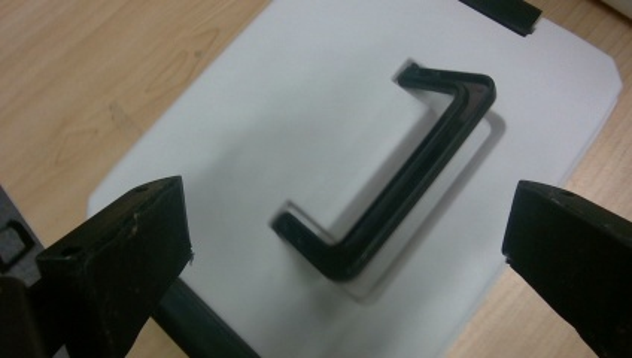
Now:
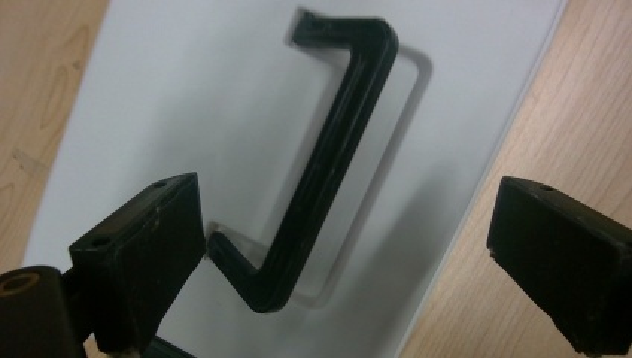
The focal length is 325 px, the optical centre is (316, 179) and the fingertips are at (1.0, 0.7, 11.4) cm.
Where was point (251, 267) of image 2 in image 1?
[324, 243]
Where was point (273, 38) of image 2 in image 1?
[383, 75]
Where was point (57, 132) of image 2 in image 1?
[158, 98]
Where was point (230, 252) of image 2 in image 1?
[302, 230]
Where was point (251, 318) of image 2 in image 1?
[304, 295]
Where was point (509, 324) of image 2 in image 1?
out of view
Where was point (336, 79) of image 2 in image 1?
[426, 118]
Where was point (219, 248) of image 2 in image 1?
[292, 225]
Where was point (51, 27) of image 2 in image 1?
[189, 22]
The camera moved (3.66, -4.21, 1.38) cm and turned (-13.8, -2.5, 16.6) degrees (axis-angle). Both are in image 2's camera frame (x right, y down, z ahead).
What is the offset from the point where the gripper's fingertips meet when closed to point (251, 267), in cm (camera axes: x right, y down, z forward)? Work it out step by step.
Match in image 1: (324, 243)
Lens distortion: small
With the camera's turn undone = (324, 243) rotated by (13.8, 2.5, -16.6) degrees = (344, 158)
Parallax in y = 158 - 267 = -109 px
Pixels from centre = 158 - 179 = -21 px
Depth = (focal length * move down - pixels from centre * move ahead) / parallax = (325 * (-4.21) - (-21) * 1.38) / (-109) = (-1368.25 - (-28.98)) / (-109) = -1339.27 / (-109) = 12.3 cm
Right of the camera = (x - centre x) * depth / focal length = (251 - 316) * 12.3 / 325 = -2.5 cm
Down from the camera = (y - centre y) * depth / focal length = (267 - 179) * 12.3 / 325 = 3.3 cm
Offset = (right, down, depth) - fingertips = (-2.5, 3.3, 12.3) - (1.0, 0.7, 11.4) = (-3.5, 2.6, 0.9) cm
Would the fingertips close on that exact spot? no
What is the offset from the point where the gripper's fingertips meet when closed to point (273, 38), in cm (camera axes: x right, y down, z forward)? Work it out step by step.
Match in image 1: (383, 75)
Lens distortion: small
With the camera's turn undone = (383, 75) rotated by (13.8, 2.5, -16.6) degrees = (358, -41)
Parallax in x = 358 - 273 = 85 px
Pixels from centre = 358 - 316 = 42 px
Depth = (focal length * move right - pixels from centre * move ahead) / parallax = (325 * 3.66 - 42 * 1.38) / 85 = (1189.5 - 57.96) / 85 = 1131.54 / 85 = 13.3 cm
Right of the camera = (x - centre x) * depth / focal length = (273 - 316) * 13.3 / 325 = -1.8 cm
Down from the camera = (y - centre y) * depth / focal length = (38 - 179) * 13.3 / 325 = -5.8 cm
Offset = (right, down, depth) - fingertips = (-1.8, -5.8, 13.3) - (1.0, 0.7, 11.4) = (-2.8, -6.5, 1.9) cm
Would the fingertips close on that exact spot? no
